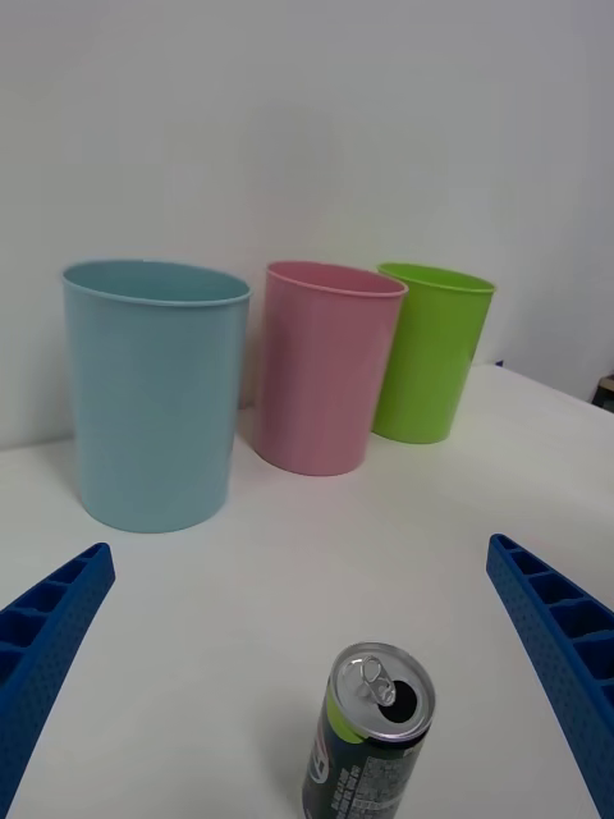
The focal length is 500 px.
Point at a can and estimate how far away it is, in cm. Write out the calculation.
Position in the image: (371, 732)
Endpoints: (317, 724), (420, 748)
Span in pixels = sqrt((420 - 317)^2 + (748 - 724)^2) = 106 px
True span ≈ 5.2 cm
Depth = focal length * true span / span in pixels = 500 * 5.2 / 106 = 24.5 cm
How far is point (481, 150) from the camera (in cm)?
79.1
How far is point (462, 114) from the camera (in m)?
0.737
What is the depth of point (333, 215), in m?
0.684
